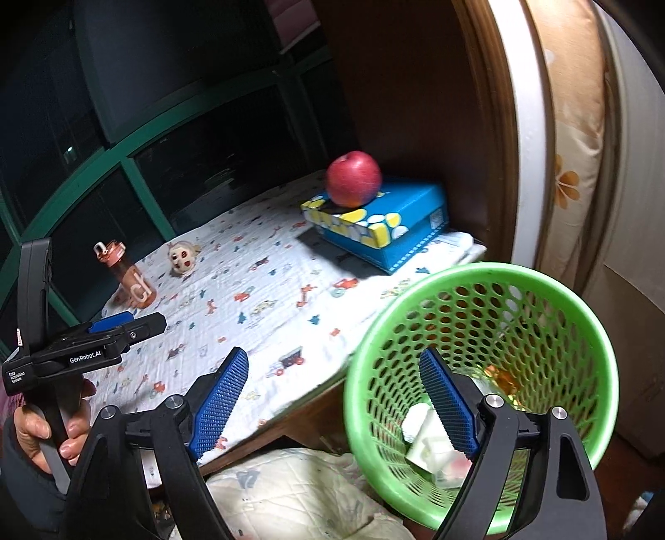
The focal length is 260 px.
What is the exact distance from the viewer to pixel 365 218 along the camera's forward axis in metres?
0.34

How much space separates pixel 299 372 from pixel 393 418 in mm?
133

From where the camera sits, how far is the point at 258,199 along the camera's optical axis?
33.64 inches

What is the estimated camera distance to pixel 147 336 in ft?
0.55

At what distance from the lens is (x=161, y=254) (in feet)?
2.46

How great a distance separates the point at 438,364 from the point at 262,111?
948 millimetres

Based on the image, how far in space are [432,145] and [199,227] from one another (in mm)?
801

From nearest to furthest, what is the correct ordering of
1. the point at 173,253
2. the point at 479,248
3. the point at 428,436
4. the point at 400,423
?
the point at 428,436, the point at 400,423, the point at 479,248, the point at 173,253

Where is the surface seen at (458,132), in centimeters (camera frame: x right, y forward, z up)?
(17.3, 27.6, 20.6)

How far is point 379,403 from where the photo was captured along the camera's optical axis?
0.24 m

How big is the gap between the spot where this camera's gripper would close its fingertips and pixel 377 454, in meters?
0.10

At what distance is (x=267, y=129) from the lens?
2.550ft

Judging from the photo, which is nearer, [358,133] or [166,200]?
[358,133]

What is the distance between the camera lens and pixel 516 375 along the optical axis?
29.0cm

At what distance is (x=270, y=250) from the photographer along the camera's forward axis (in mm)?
567

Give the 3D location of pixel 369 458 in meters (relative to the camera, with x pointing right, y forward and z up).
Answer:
(0.028, 0.154, -0.130)

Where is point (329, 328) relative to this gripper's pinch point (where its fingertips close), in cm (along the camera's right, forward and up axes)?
(-0.4, 20.3, -2.4)

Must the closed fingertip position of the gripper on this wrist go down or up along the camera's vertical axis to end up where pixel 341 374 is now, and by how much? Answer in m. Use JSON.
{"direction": "down", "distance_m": 0.072}

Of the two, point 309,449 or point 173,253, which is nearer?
point 309,449

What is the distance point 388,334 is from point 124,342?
24.0 centimetres

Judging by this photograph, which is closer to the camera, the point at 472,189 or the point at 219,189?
the point at 472,189

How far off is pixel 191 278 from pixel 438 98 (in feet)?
2.21

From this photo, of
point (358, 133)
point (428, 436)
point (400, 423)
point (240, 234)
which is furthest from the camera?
point (240, 234)

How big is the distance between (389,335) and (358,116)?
0.42 meters

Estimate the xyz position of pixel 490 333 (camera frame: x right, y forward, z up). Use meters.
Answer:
(0.220, 0.302, -0.071)

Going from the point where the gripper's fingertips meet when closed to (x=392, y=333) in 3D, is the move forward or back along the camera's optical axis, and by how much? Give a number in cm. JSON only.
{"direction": "forward", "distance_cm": 12.8}

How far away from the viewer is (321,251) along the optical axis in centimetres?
49.0
